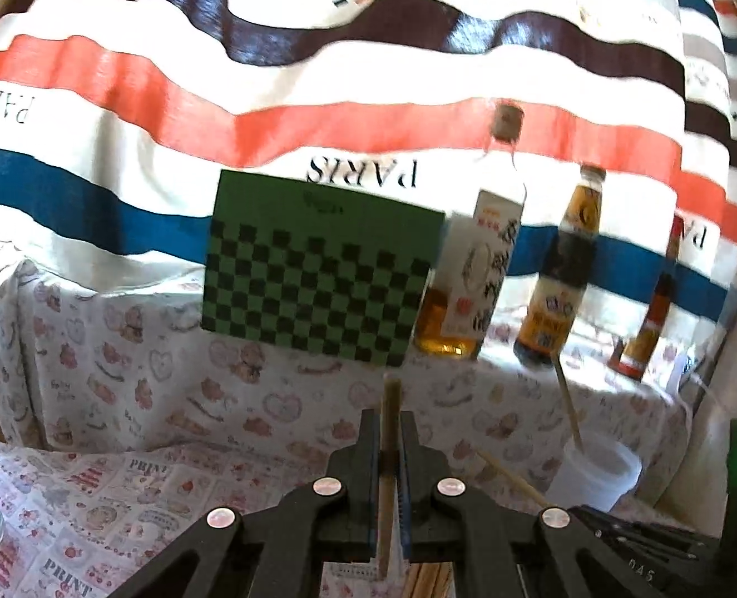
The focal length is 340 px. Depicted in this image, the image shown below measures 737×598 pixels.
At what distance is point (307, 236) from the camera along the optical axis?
247 millimetres

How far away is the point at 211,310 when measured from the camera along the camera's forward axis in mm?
261

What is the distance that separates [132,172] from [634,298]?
0.541 meters

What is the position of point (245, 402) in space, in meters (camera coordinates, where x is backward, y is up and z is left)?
(-0.297, -0.095, 0.118)

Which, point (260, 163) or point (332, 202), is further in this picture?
point (260, 163)

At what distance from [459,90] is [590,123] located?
16.6 cm

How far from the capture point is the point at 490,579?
1.69 inches

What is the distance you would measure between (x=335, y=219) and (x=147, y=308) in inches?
8.03

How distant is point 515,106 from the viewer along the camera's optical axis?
26.9cm

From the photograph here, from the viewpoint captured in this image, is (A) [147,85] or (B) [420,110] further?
(B) [420,110]

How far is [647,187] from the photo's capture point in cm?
27.2

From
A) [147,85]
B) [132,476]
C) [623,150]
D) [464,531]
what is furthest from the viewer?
[623,150]

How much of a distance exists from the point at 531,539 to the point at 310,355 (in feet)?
0.823

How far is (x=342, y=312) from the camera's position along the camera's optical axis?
0.873 feet

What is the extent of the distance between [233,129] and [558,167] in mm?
351

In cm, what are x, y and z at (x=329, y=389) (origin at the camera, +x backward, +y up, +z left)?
(-29.9, -8.1, 3.6)

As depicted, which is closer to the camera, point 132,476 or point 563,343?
point 132,476

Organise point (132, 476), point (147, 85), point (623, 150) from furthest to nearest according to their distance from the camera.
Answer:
point (623, 150) > point (132, 476) > point (147, 85)

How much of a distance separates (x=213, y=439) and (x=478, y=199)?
348 mm

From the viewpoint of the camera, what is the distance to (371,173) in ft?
1.162

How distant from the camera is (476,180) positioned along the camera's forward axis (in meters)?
0.284

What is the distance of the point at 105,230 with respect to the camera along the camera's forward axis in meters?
0.271

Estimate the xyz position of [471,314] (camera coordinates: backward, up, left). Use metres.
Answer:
(-0.314, -0.014, -0.097)
